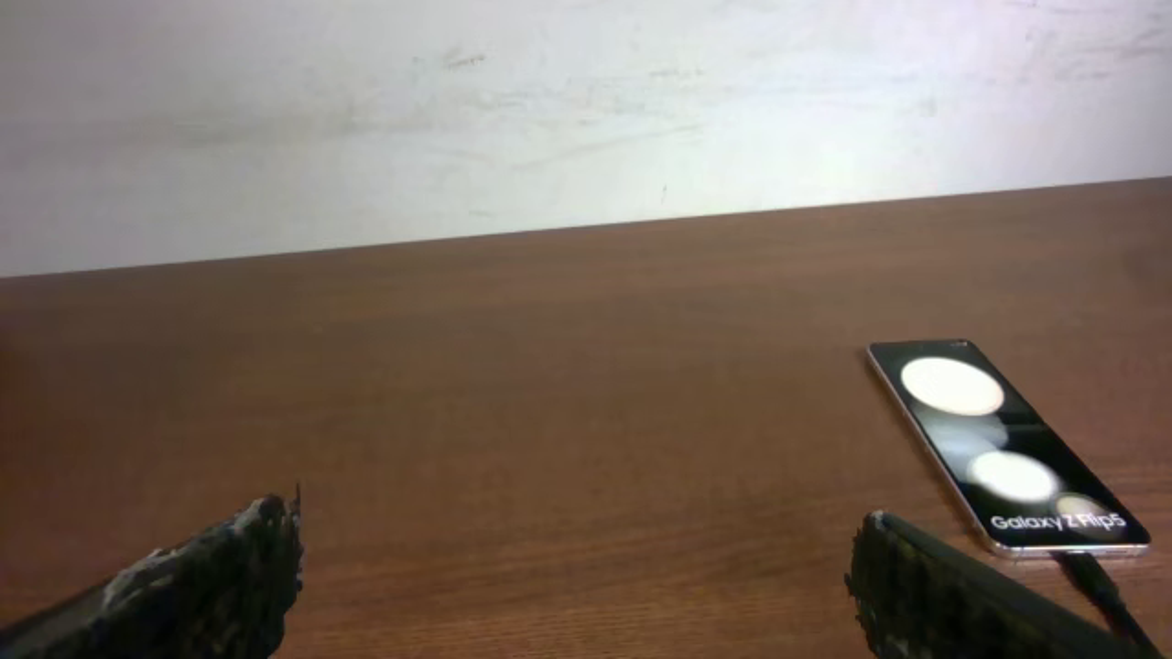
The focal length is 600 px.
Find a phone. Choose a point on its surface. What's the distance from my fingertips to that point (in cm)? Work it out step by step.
Where the fingertips would meet: pixel (580, 541), depth: about 9.5 cm
Phone: pixel (1044, 509), depth: about 29.1 cm
Ahead = object depth - fingertip depth = 29.1 - 9.5 = 19.6 cm
Right of the fingertips: about 22.8 cm
Down from the fingertips: about 5.5 cm
Distance = sqrt(ahead^2 + right^2 + down^2) = sqrt(19.6^2 + 22.8^2 + 5.5^2) = 30.6 cm
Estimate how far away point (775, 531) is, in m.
0.298
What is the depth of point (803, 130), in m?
0.591
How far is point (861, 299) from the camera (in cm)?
47.4
